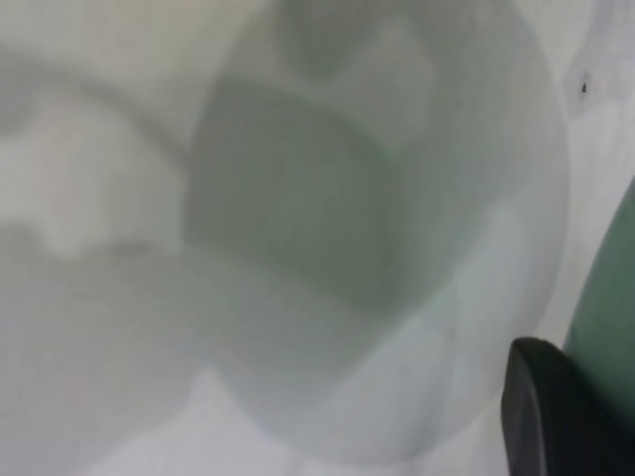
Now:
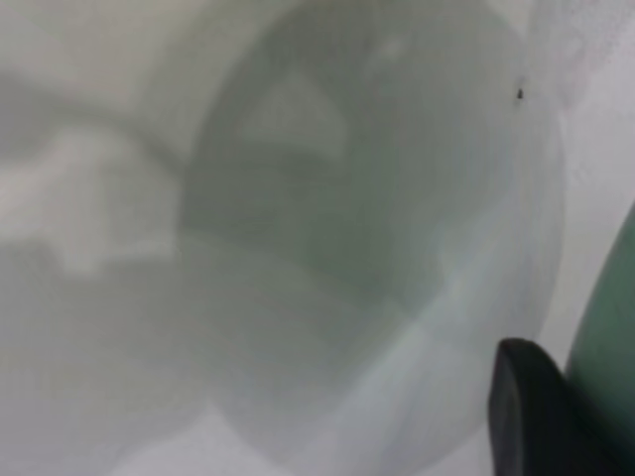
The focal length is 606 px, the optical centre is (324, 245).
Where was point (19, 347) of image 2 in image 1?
[167, 256]
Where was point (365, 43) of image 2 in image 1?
[463, 25]
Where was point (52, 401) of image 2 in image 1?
[186, 309]
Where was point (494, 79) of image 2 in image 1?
[563, 75]
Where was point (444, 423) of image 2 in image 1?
[492, 390]
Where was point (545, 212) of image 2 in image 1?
[593, 205]
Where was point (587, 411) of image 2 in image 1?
on the gripper
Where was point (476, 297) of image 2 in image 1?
[529, 276]
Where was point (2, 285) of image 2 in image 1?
[160, 197]
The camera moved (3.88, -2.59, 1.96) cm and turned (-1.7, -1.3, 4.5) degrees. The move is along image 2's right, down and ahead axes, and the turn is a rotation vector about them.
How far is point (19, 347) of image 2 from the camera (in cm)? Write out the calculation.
Same point in image 1: (167, 256)
Lens distortion: small
Corrected for the turn = (167, 256) rotated by (1.7, 1.3, -4.5) degrees = (182, 250)
Parallax in x = 182 - 19 = 163 px
Pixels from centre = 182 - 324 = -142 px
Depth = (focal length * move right - pixels from centre * move ahead) / parallax = (606 * 3.88 - (-142) * 1.96) / 163 = (2351.28 - (-278.32)) / 163 = 2629.6 / 163 = 16.1 cm
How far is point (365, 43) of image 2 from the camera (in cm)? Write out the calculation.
Same point in image 1: (463, 25)
Lens distortion: small
Corrected for the turn = (463, 25) rotated by (1.7, 1.3, -4.5) degrees = (460, -8)
Parallax in x = 460 - 365 = 95 px
Pixels from centre = 460 - 324 = 136 px
Depth = (focal length * move right - pixels from centre * move ahead) / parallax = (606 * 3.88 - 136 * 1.96) / 95 = (2351.28 - 266.56) / 95 = 2084.72 / 95 = 21.9 cm
